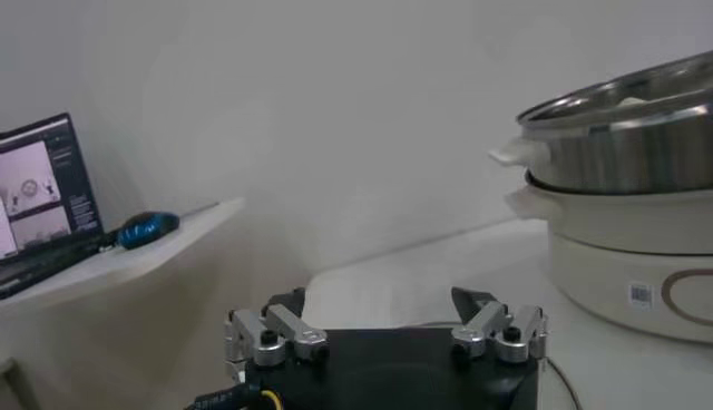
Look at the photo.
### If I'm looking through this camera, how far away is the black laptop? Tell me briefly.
Roughly 69.1 centimetres.

